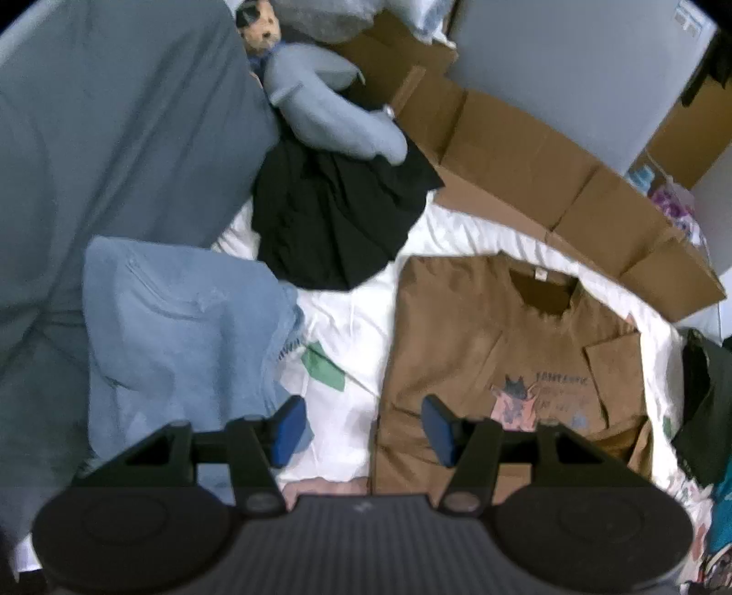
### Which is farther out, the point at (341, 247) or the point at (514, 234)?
The point at (514, 234)

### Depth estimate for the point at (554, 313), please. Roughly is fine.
Roughly 532 mm

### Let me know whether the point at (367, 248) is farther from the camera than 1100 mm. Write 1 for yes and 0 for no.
0

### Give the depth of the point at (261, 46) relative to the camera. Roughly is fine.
Roughly 387 mm

